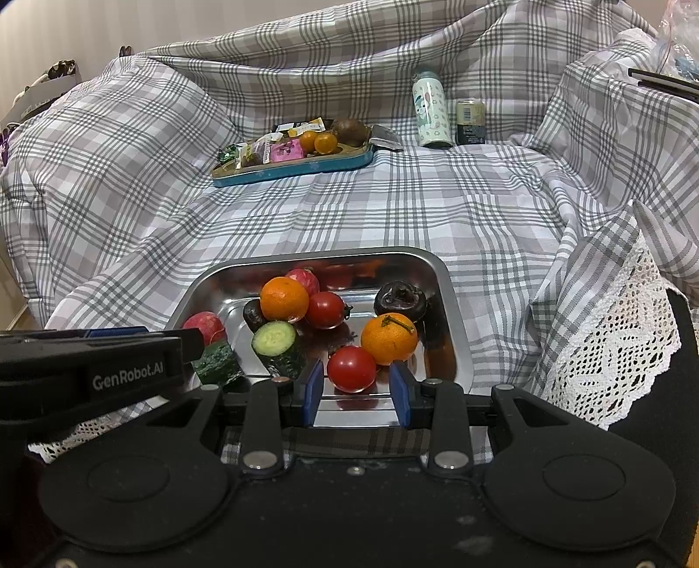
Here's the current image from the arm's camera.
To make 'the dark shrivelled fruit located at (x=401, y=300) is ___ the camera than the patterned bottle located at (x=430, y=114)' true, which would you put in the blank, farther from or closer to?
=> closer to
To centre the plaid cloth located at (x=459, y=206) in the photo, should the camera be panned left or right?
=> right
